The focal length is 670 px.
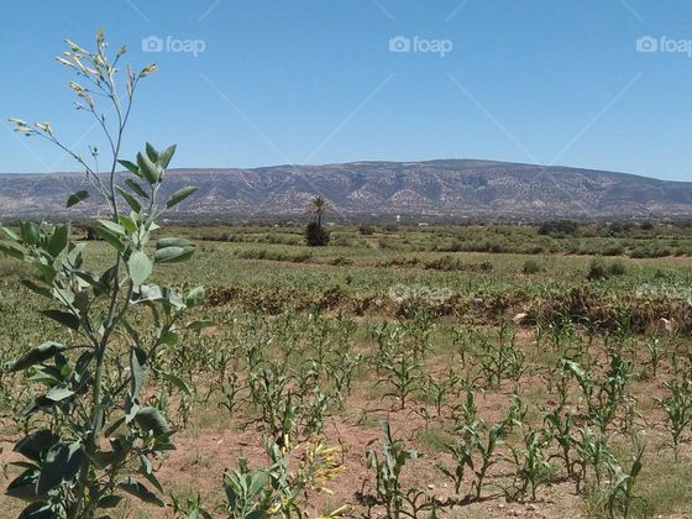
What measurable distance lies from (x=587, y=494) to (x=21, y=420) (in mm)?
4681

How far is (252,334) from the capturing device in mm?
10952

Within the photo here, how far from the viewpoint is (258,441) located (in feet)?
18.8

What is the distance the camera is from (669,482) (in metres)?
4.27

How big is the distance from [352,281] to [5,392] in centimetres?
1698

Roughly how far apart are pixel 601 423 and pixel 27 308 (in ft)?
44.8

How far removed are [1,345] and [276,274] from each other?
668 inches

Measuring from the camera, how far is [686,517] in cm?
384

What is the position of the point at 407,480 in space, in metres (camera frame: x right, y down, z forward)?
(0.44, 1.58, 4.82)

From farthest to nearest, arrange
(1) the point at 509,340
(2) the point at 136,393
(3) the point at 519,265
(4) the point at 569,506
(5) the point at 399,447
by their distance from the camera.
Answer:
1. (3) the point at 519,265
2. (1) the point at 509,340
3. (5) the point at 399,447
4. (4) the point at 569,506
5. (2) the point at 136,393

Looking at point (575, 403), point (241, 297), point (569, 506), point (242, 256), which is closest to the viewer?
point (569, 506)

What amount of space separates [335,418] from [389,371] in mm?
1999

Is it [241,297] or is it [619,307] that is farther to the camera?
[241,297]

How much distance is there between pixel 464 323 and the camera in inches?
462

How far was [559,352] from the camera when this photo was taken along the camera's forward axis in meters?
8.88

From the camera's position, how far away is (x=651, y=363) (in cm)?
761

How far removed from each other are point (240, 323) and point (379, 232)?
6749cm

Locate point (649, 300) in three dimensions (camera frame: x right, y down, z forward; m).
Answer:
(4.67, 0.64, 10.05)

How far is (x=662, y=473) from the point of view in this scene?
14.9 ft

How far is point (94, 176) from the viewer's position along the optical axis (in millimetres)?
1551

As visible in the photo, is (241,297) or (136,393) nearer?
(136,393)

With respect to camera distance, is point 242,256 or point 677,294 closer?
point 677,294

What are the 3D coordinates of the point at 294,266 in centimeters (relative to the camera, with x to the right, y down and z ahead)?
(-258, 35, 3483)
